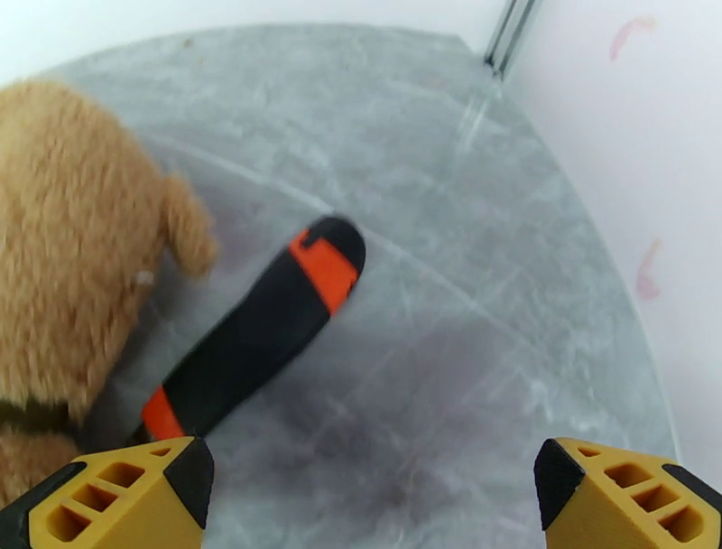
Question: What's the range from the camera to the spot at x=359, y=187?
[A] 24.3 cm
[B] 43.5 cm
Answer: [A] 24.3 cm

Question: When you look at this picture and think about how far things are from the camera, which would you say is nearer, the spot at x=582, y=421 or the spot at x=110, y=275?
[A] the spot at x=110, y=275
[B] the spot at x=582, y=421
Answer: [A] the spot at x=110, y=275

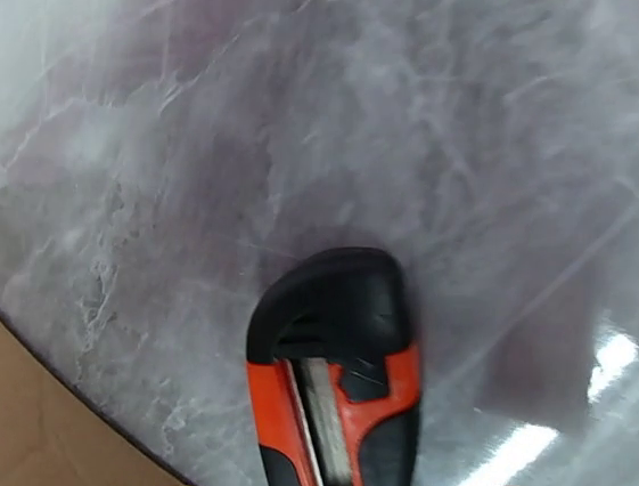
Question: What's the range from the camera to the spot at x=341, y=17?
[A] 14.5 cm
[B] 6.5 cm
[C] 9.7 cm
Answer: [C] 9.7 cm

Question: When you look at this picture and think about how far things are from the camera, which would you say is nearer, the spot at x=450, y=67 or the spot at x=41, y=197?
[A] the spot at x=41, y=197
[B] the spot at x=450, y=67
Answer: [B] the spot at x=450, y=67

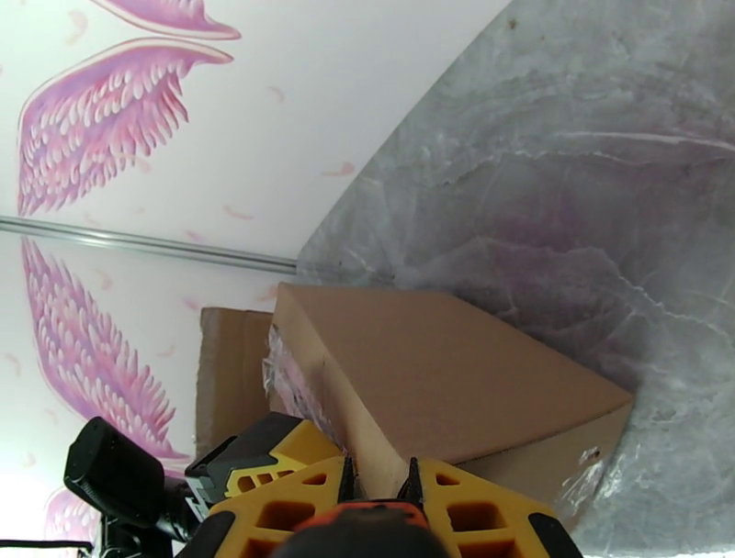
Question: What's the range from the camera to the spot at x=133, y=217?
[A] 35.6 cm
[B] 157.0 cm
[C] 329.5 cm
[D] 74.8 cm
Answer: [D] 74.8 cm

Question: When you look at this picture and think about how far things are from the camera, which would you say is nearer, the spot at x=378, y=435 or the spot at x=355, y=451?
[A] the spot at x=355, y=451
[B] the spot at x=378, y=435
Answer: [B] the spot at x=378, y=435

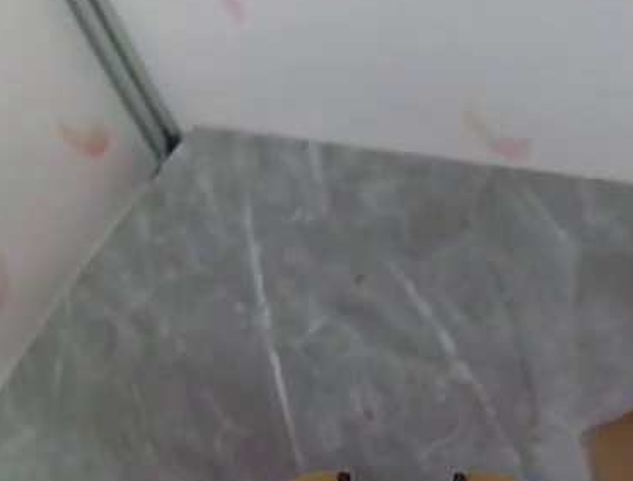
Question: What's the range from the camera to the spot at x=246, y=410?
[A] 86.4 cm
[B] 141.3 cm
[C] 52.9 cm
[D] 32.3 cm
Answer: [C] 52.9 cm

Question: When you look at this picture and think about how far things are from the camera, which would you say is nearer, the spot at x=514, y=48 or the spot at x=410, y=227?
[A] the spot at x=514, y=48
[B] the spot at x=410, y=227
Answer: [A] the spot at x=514, y=48

